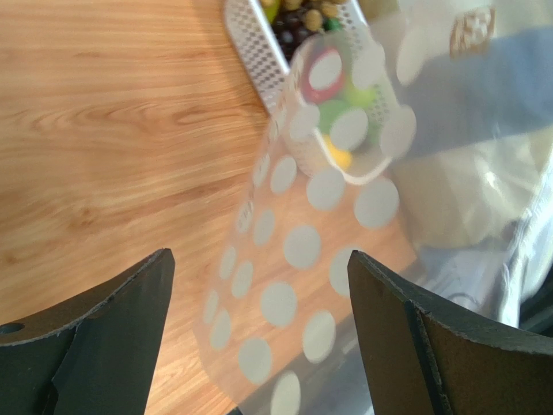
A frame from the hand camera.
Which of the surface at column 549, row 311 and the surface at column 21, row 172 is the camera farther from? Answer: the surface at column 21, row 172
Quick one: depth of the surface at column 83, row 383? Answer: 7.3 centimeters
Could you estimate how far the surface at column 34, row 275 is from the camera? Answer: 33.5 centimeters
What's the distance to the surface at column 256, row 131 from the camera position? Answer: 54.7 centimeters
